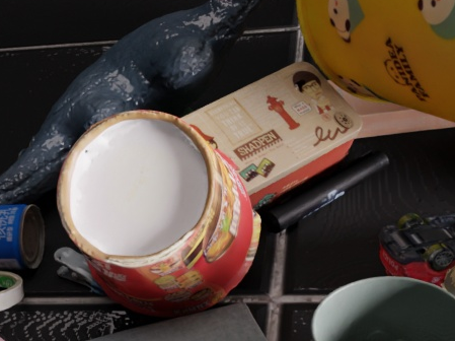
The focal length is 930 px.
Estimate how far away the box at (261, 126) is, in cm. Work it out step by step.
Edges: (184, 117), (360, 128)
True span ≈ 14.9 cm
Span in the image = √((360 - 184)² + (128 - 117)²) = 176 px
Depth = focal length × true span / span in the image = 930 × 14.9 / 176 = 78.7 cm
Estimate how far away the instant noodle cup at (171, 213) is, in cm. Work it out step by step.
Edges: (158, 110), (158, 317)
True span ≈ 14.5 cm
Span in the image = 317 - 110 = 207 px
Depth = focal length × true span / span in the image = 930 × 14.5 / 207 = 65.1 cm
